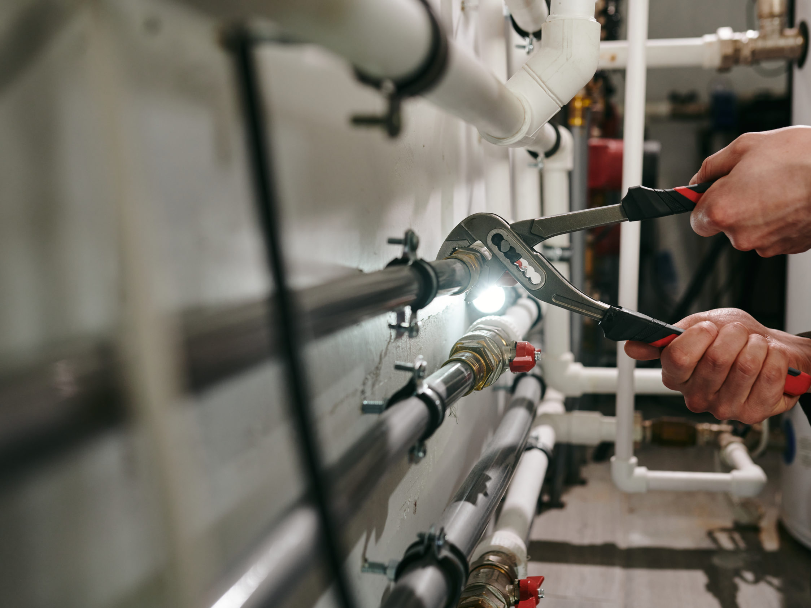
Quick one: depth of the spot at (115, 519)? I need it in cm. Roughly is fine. 26 cm
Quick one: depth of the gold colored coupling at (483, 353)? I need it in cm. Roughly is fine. 53 cm
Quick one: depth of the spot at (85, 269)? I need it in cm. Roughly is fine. 25 cm
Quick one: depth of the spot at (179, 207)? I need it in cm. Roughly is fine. 28 cm
